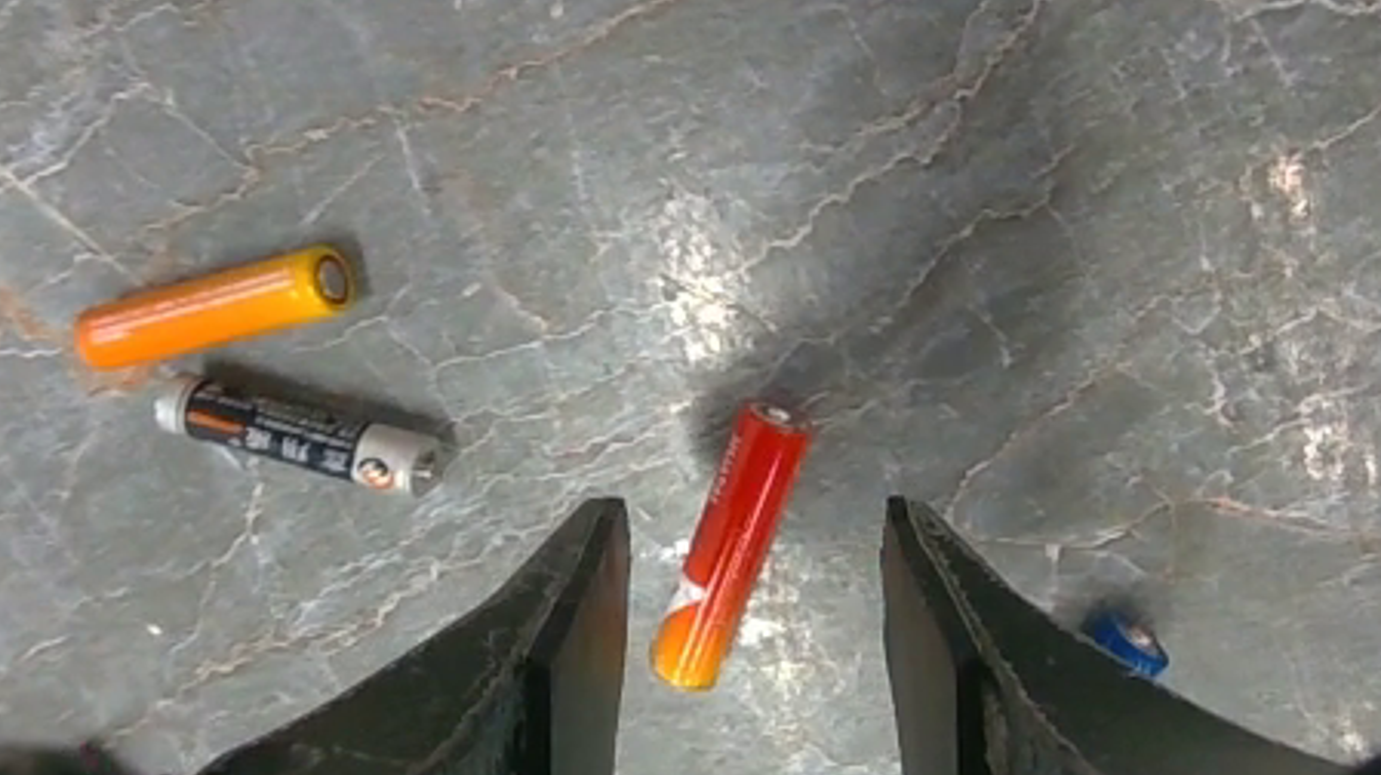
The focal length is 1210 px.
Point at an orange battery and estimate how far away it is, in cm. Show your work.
Position in the image: (216, 309)
Edges: (78, 346), (357, 271)
Apparent size = sqrt((357 - 78)^2 + (346 - 271)^2) = 289 px
Real size: about 4.4 cm
Depth = focal length * real size / apparent size = 1210 * 4.4 / 289 = 18.4 cm
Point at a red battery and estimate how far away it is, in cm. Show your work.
Position in the image: (742, 499)
Edges: (676, 687), (780, 411)
Apparent size = sqrt((780 - 676)^2 + (687 - 411)^2) = 295 px
Real size: about 4.3 cm
Depth = focal length * real size / apparent size = 1210 * 4.3 / 295 = 17.6 cm
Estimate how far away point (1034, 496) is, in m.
0.164
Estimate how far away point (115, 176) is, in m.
0.181
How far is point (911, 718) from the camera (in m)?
0.129
